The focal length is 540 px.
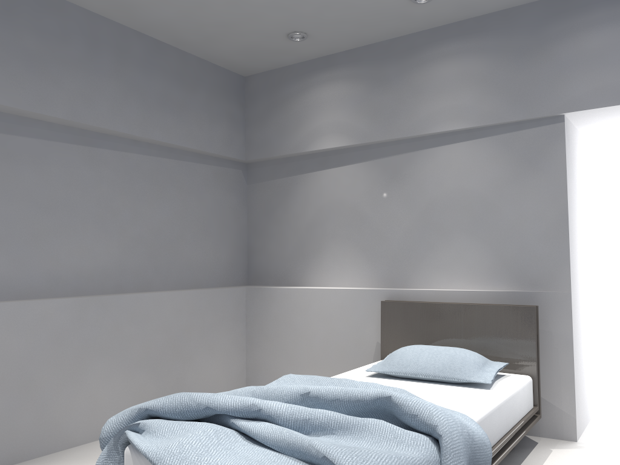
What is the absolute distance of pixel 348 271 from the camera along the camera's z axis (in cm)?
421

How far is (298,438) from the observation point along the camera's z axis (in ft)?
5.82

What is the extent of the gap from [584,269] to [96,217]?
3359 mm

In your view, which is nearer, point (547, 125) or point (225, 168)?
point (547, 125)

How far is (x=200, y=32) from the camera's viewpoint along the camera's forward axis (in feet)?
12.6

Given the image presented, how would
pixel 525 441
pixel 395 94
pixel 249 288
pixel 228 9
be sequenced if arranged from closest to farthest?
pixel 525 441 < pixel 228 9 < pixel 395 94 < pixel 249 288

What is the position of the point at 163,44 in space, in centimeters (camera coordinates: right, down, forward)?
(-109, -140, 400)

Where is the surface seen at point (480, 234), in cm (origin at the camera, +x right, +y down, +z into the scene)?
(115, 1, 362)

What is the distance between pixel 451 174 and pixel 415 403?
2133mm

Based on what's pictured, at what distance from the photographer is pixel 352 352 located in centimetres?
396

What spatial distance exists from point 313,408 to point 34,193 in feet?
7.51

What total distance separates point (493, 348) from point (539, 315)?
0.36 metres

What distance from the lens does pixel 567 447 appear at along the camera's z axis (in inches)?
124

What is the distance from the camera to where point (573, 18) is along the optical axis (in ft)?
10.9

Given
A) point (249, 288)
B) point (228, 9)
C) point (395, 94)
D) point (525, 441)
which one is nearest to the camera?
point (525, 441)

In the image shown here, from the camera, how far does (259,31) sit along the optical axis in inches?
151

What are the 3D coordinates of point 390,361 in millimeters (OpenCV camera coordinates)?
(475, 756, 3153)

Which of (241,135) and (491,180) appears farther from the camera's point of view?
(241,135)

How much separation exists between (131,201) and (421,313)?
2.18 metres

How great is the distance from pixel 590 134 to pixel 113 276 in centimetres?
353

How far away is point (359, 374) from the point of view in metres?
3.23

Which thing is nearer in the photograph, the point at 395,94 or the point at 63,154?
the point at 63,154

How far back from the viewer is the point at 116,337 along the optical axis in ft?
11.5
